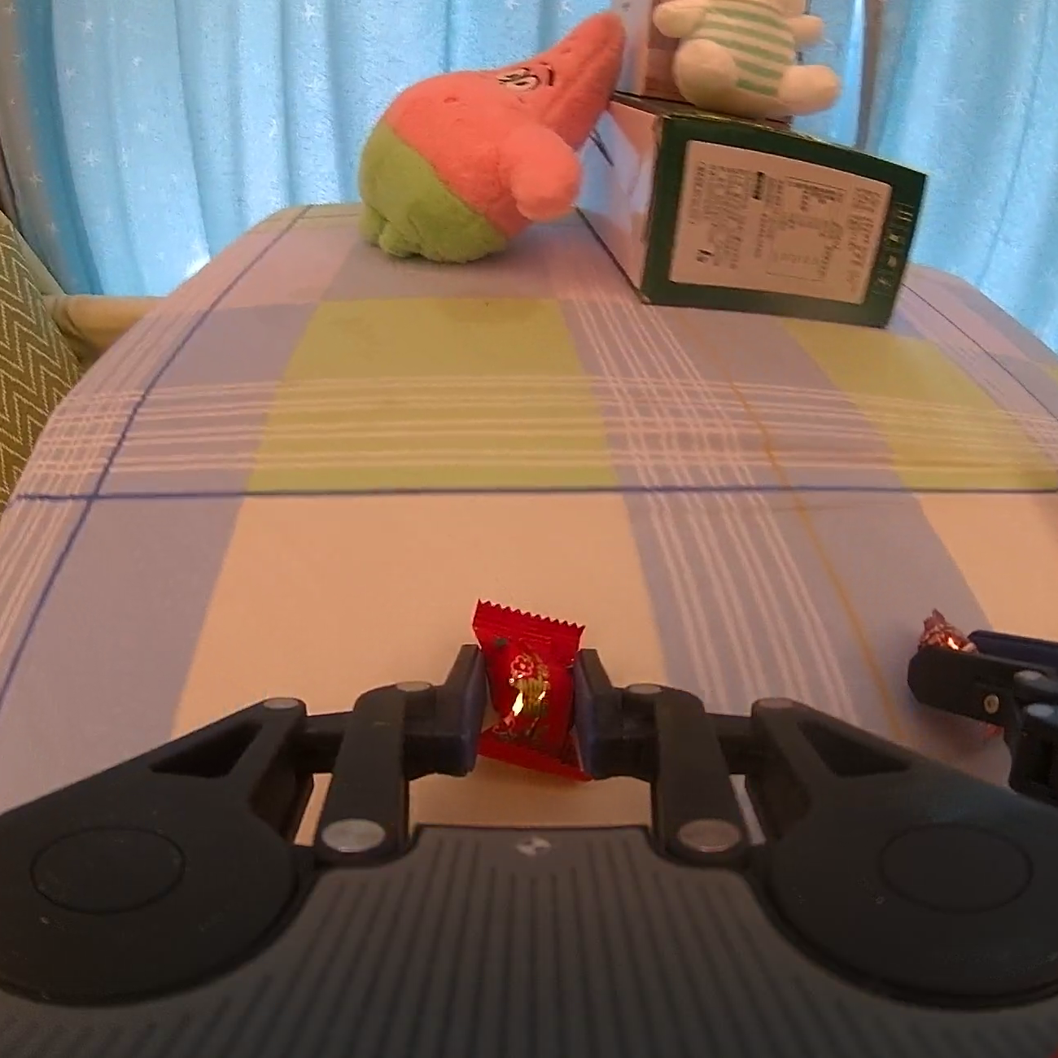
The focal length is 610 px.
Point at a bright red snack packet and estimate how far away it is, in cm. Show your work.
Position in the image: (528, 652)
Edges: (527, 614), (532, 768)
Size in pixels = √((532 - 527)² + (768 - 614)²) = 154 px
Physical size ≈ 4.0 cm
Depth = focal length · physical size / size in pixels = 610 · 4.0 / 154 = 15.8 cm
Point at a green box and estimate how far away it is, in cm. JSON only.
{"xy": [713, 211], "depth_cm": 32.8}
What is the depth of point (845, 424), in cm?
28.5
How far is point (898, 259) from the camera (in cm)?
35.2
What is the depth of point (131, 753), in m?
0.142
